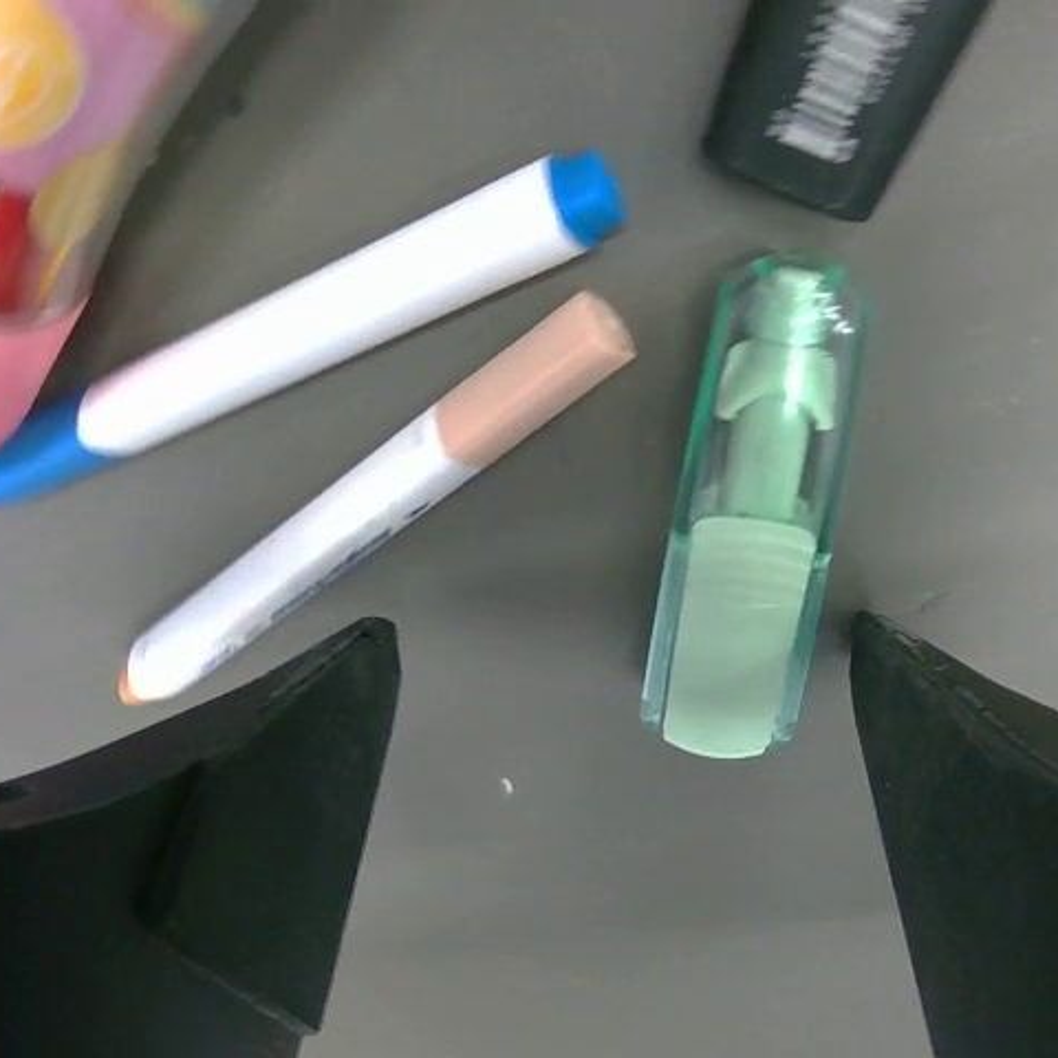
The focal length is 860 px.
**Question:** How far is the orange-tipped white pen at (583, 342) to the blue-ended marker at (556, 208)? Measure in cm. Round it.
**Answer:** 2 centimeters

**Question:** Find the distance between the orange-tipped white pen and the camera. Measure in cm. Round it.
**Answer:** 12 centimeters

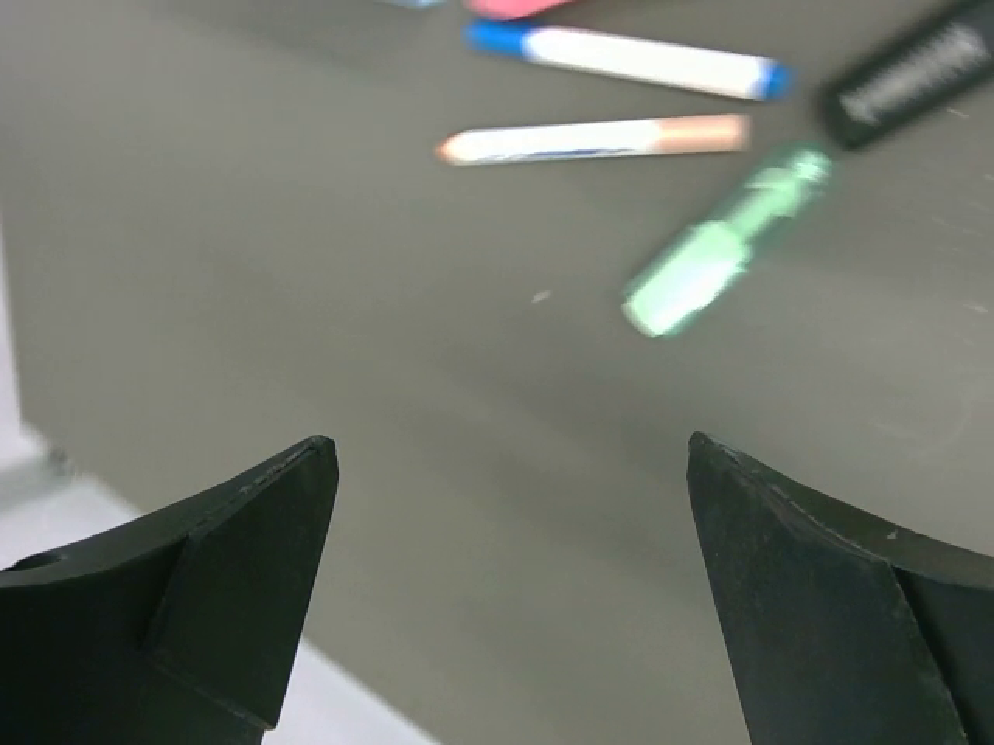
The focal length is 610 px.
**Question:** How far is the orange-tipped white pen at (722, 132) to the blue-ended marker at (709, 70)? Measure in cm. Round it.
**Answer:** 2 centimeters

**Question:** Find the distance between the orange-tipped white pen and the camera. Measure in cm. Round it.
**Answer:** 21 centimeters

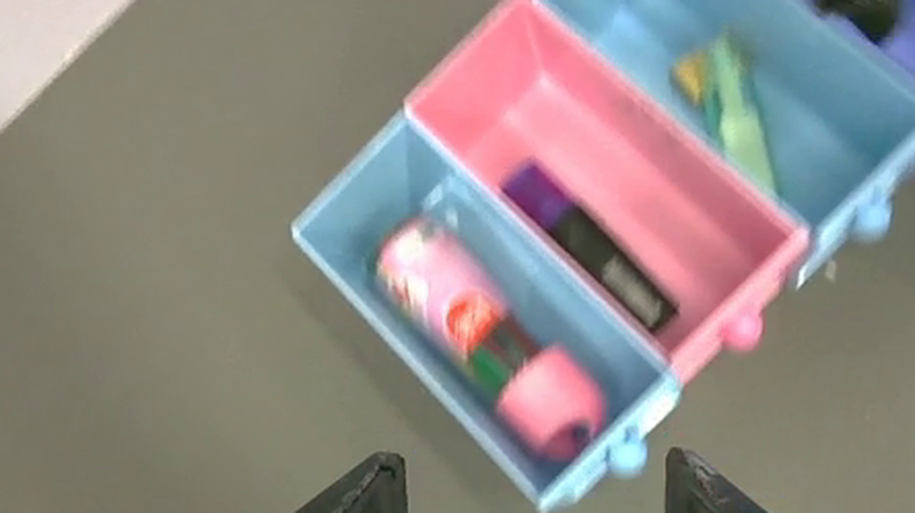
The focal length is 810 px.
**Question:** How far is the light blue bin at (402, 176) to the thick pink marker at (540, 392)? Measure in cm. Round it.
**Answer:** 13 centimeters

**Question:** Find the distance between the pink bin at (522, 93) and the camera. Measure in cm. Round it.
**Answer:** 42 centimeters

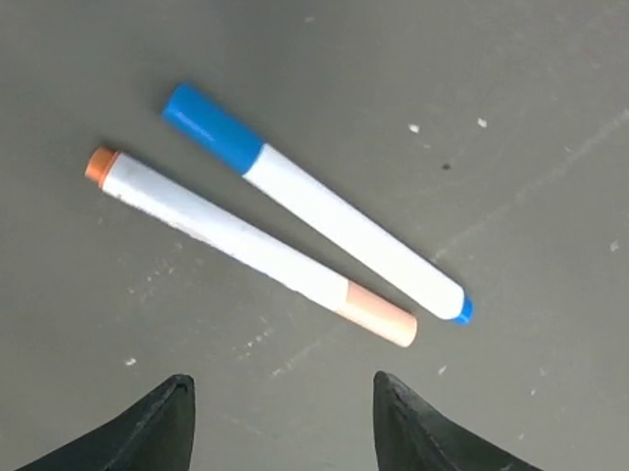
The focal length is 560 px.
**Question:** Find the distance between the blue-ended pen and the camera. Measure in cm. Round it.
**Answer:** 16 centimeters

